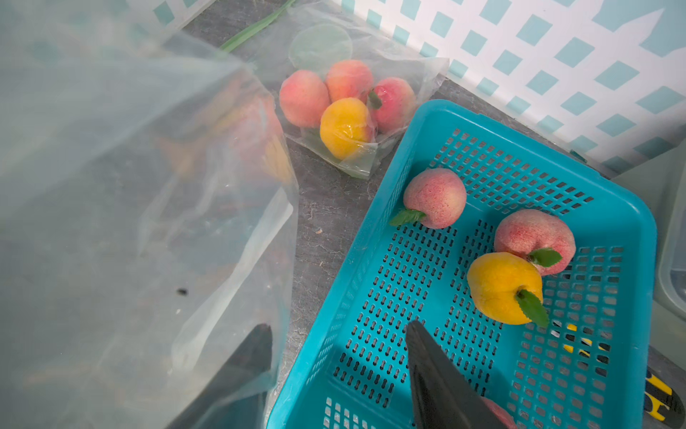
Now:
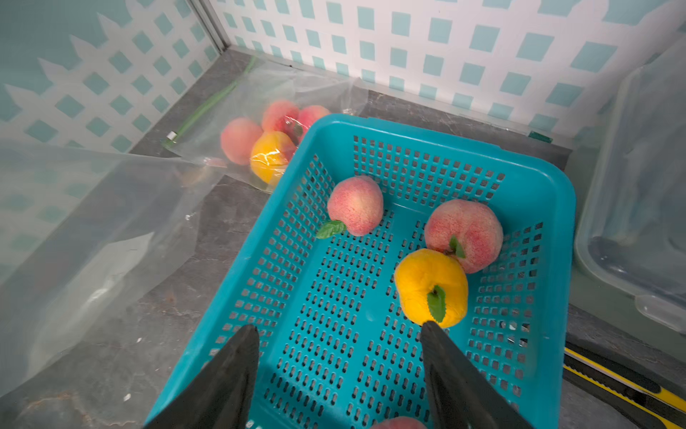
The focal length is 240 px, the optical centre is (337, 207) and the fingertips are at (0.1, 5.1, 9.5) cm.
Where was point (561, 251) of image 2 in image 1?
[645, 278]
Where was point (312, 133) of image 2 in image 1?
[421, 117]
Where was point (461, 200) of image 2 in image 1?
[539, 212]
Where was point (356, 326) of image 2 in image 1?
[423, 313]
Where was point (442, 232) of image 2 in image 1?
[527, 241]
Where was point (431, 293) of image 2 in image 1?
[517, 295]
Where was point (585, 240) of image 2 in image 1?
[668, 271]
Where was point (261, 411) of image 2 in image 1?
[332, 388]
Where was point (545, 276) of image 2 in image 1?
[630, 296]
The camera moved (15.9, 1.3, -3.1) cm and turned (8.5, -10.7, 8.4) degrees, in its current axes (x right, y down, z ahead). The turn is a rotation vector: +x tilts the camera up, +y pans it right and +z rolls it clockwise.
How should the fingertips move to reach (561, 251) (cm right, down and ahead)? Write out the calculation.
Match in image 1: (645, 278)
Lens distortion: small
Without the rotation = (645, 278) rotated by (-8.5, 10.7, -8.4) degrees = (844, 282)
Shift in x = 844 - 561 = 283 px
Pixels from centre = 844 - 337 = 507 px
Depth = (focal length * move right - pixels from centre * move ahead) / shift = (240 * 15.9 - 507 * (-3.1)) / 283 = (3816 - (-1571.7)) / 283 = 5387.7 / 283 = 19.0 cm
Right of the camera: about 17.7 cm
Down from the camera: about 3.3 cm
From the fingertips = (right, down, depth) - fingertips = (17.7, 3.3, 19.0) - (0.1, 5.1, 9.5) = (17.6, -1.8, 9.5) cm
Between the fingers? no
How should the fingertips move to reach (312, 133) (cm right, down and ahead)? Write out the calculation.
Match in image 1: (421, 117)
Lens distortion: small
Without the rotation = (421, 117) rotated by (-8.5, 10.7, -8.4) degrees = (457, 135)
Shift in x = 457 - 312 = 145 px
Pixels from centre = 457 - 337 = 120 px
Depth = (focal length * move right - pixels from centre * move ahead) / shift = (240 * 15.9 - 120 * (-3.1)) / 145 = (3816 - (-372)) / 145 = 4188 / 145 = 28.9 cm
Right of the camera: about -3.0 cm
Down from the camera: about -8.3 cm
From the fingertips = (right, down, depth) - fingertips = (-3.0, -8.3, 28.9) - (0.1, 5.1, 9.5) = (-3.1, -13.4, 19.4) cm
Between the fingers? no
